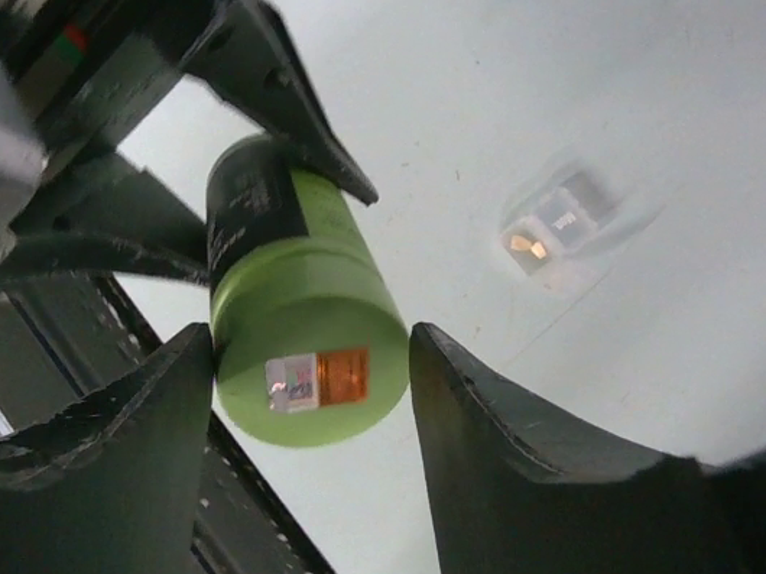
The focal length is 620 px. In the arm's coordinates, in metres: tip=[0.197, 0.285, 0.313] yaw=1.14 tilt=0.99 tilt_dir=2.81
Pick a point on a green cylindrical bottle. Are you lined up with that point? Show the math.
Green cylindrical bottle: at (307, 324)
Going straight down, the gripper lands at: (312, 334)
Offset right in the picture ≈ 0.000 m
Offset up in the picture ≈ 0.001 m
Picture right, in the arm's axes = (cos(yaw), sin(yaw)) = (cos(1.14), sin(1.14)) = (0.418, 0.909)
Picture up, in the arm's axes = (-sin(yaw), cos(yaw)) = (-0.909, 0.418)
Move = offset right × picture right + offset up × picture up = 0.000 × (0.418, 0.909) + 0.001 × (-0.909, 0.418) = (-0.001, 0.000) m
New position = tip + move = (0.197, 0.285) + (-0.001, 0.000) = (0.196, 0.285) m
Distance to move = √((-0.001)² + 0.000²) = 0.001 m
Lined up (within 0.02 m)? 0.001 < 0.02, so yes
